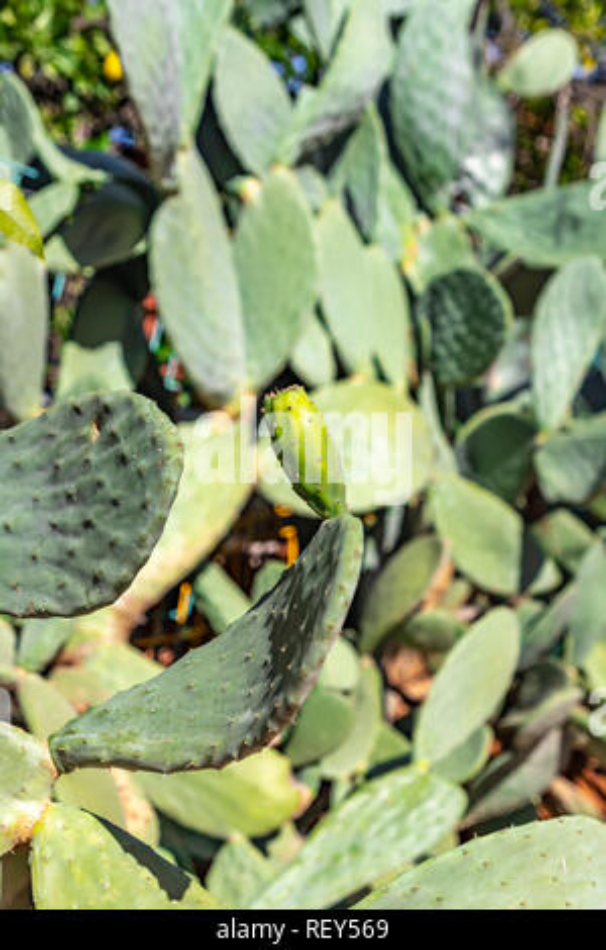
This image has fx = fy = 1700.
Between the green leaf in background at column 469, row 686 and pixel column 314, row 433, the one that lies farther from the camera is the green leaf in background at column 469, row 686.
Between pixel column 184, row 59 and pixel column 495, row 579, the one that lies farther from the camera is pixel column 495, row 579.
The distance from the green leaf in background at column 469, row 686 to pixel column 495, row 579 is 0.22 metres.
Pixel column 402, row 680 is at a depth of 2.05 metres.
